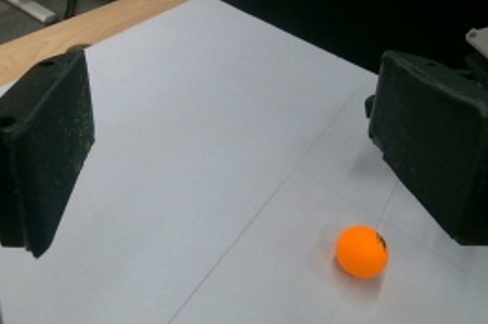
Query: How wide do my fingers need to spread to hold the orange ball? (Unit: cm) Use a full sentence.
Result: The orange ball measures 3.9 cm across.
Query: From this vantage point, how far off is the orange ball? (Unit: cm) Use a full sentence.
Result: Along the camera's viewing axis, the orange ball is 31.2 cm out.
